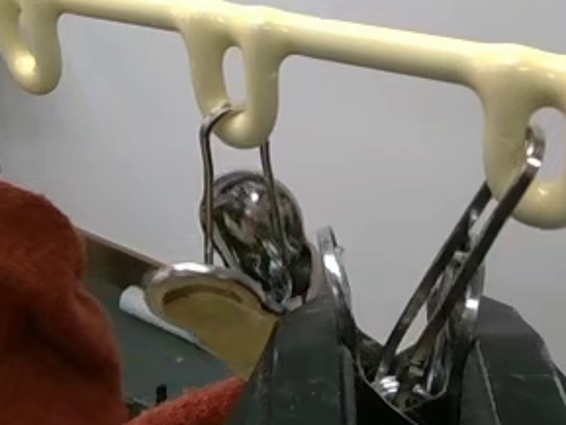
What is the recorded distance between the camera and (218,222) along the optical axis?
121 millimetres

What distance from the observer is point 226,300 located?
0.12m

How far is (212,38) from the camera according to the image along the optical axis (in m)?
0.12

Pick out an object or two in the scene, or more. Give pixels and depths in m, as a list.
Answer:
- metal clip (427,353): 0.086 m

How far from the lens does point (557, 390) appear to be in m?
0.07

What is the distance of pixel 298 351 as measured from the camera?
0.08 metres

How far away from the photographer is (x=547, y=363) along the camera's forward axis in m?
0.08

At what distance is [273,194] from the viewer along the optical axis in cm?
11.6

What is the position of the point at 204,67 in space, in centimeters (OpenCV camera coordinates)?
(-1.3, -2.4, 12.7)

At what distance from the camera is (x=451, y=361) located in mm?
84
